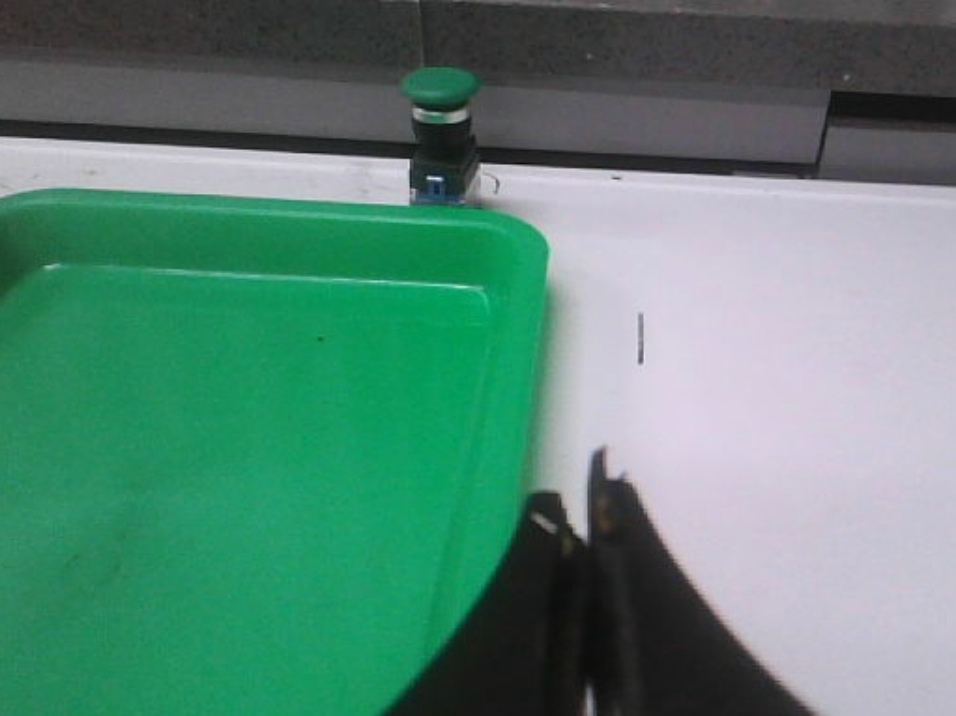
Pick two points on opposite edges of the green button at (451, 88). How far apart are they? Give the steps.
True size ≈ 3.5 cm
Edges: (403, 88), (478, 88)
Size in pixels = 478 - 403 = 75 px
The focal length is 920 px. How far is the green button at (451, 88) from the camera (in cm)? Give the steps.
Depth = focal length · true size / size in pixels = 920 · 3.5 / 75 = 42.9 cm
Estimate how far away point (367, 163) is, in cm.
53.6
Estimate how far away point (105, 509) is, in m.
0.304
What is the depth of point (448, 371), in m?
0.372
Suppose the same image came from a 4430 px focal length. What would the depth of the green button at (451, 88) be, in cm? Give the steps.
Depth = focal length · true size / size in pixels = 4430 · 3.5 / 75 = 206.7 cm
